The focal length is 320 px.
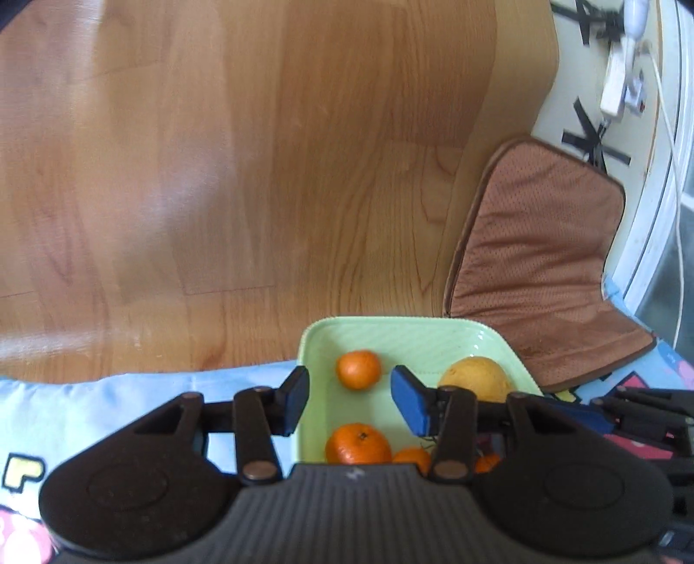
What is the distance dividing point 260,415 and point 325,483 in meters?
0.037

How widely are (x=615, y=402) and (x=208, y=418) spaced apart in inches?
7.59

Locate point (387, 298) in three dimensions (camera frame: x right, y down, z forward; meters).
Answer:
(0.035, -0.001, 0.358)

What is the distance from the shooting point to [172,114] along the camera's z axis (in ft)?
0.588

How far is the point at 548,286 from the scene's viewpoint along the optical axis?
0.416 m

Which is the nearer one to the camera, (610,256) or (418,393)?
(418,393)

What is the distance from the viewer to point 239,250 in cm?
26.9

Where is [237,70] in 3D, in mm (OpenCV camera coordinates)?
(-84, -161, 175)

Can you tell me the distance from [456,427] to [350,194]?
0.235 meters

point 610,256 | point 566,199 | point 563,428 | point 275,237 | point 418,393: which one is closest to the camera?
point 563,428

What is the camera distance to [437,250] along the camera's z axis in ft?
1.129

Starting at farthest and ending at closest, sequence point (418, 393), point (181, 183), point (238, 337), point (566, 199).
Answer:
point (566, 199) → point (238, 337) → point (181, 183) → point (418, 393)

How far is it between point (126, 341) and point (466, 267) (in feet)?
1.221

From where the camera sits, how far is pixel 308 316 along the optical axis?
0.328m

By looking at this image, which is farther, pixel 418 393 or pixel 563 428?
pixel 418 393

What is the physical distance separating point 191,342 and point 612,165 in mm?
631

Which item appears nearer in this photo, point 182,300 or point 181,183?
point 181,183

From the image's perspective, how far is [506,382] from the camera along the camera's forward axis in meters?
0.208

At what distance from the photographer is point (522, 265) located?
37.6 cm

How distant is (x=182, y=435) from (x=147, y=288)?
0.802ft

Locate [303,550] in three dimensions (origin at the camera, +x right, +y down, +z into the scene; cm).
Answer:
(-0.8, 3.8, 3.8)

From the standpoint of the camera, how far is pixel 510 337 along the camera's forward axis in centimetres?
33.4

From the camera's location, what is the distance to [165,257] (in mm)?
246
